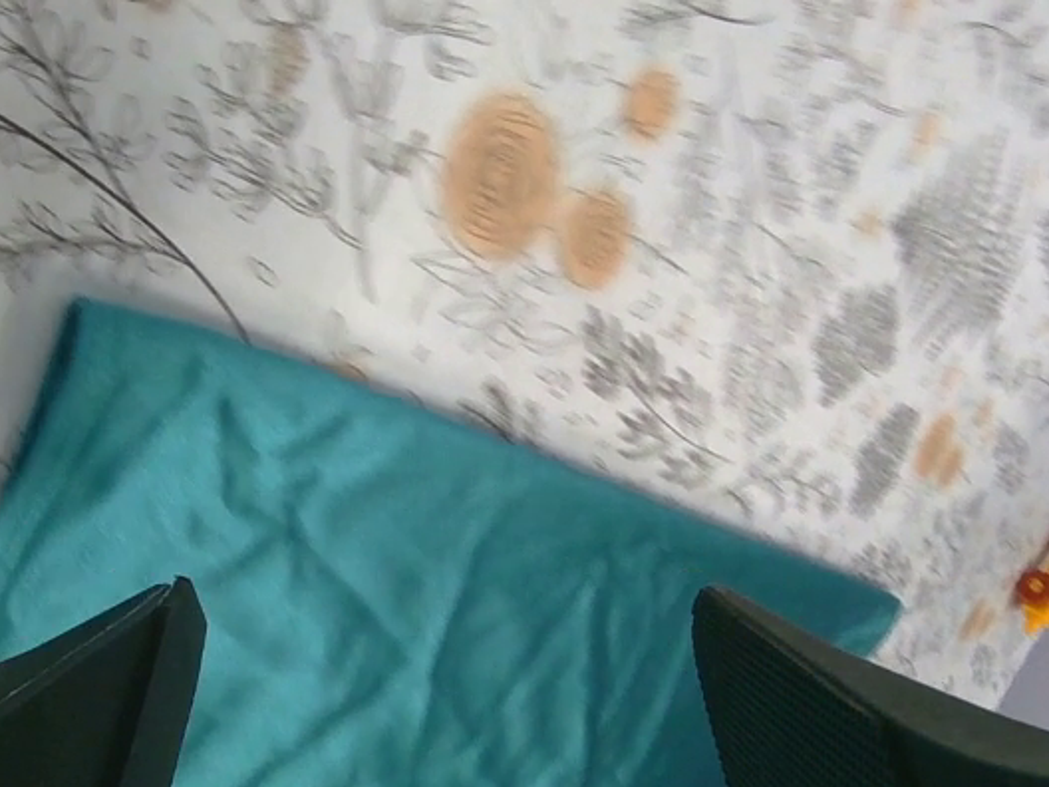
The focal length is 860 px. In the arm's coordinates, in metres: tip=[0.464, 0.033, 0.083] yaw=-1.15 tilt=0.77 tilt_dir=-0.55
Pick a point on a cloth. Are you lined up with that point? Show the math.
Cloth: pixel (451, 764)
Going straight down, the gripper lands at: (253, 459)
Offset right in the image ≈ 0.062 m
Offset up in the image ≈ -0.135 m
Image right, in the arm's axes = (cos(yaw), sin(yaw)) = (cos(-1.15), sin(-1.15)) = (0.408, -0.913)
Image up, in the arm's axes = (-sin(yaw), cos(yaw)) = (0.913, 0.408)
Move = offset right * image right + offset up * image up = 0.062 * (0.408, -0.913) + (-0.135) * (0.913, 0.408) = (-0.098, -0.112) m
Target = tip + move = (0.464, 0.033) + (-0.098, -0.112) = (0.366, -0.079) m
Length of the move = sqrt((-0.098)^2 + (-0.112)^2) = 0.149 m
Lined up (within 0.02 m)? 0.149 >= 0.02, so no
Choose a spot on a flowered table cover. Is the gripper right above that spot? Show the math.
Flowered table cover: pixel (698, 233)
Going straight down, the gripper lands at: (253, 459)
Offset right in the image ≈ 0.157 m
Offset up in the image ≈ 0.034 m
Image right, in the arm's axes = (cos(yaw), sin(yaw)) = (cos(-1.15), sin(-1.15)) = (0.408, -0.913)
Image up, in the arm's axes = (-sin(yaw), cos(yaw)) = (0.913, 0.408)
Move = offset right * image right + offset up * image up = 0.157 * (0.408, -0.913) + 0.034 * (0.913, 0.408) = (0.095, -0.129) m
Target = tip + move = (0.464, 0.033) + (0.095, -0.129) = (0.559, -0.096) m
Length of the move = sqrt(0.095^2 + (-0.129)^2) = 0.160 m
Lined up (within 0.02 m)? 0.160 >= 0.02, so no
